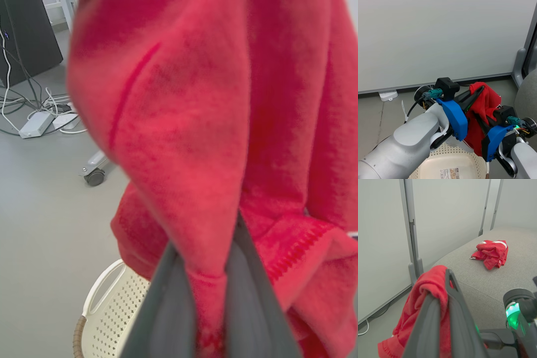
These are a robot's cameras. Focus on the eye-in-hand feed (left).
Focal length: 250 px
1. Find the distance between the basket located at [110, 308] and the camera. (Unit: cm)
46.5 centimetres
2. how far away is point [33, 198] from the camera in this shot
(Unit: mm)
858 millimetres
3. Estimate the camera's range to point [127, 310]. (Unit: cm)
50.9 centimetres
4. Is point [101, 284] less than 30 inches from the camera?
yes
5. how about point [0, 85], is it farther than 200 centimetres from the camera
no
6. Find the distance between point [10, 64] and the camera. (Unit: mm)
1521 millimetres
